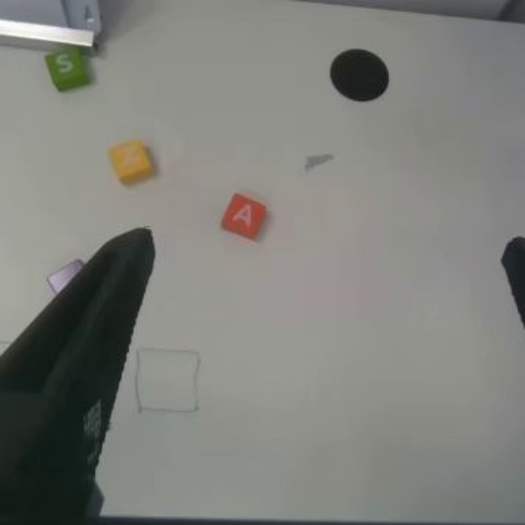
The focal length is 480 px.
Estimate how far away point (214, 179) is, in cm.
42.9
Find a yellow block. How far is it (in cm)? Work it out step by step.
Location: (129, 159)
Endpoints: (123, 142), (138, 179)
Size in pixels = √((138 − 123)² + (179 − 142)²) = 40 px
True size ≈ 3.5 cm
Depth = focal length × true size ÷ size in pixels = 480 × 3.5 ÷ 40 = 42.0 cm
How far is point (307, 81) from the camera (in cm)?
46.2
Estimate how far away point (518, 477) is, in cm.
39.4
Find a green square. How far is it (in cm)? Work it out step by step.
Location: (65, 60)
Endpoints: (61, 51), (74, 87)
Size in pixels = √((74 − 61)² + (87 − 51)²) = 38 px
True size ≈ 3.3 cm
Depth = focal length × true size ÷ size in pixels = 480 × 3.3 ÷ 38 = 41.7 cm
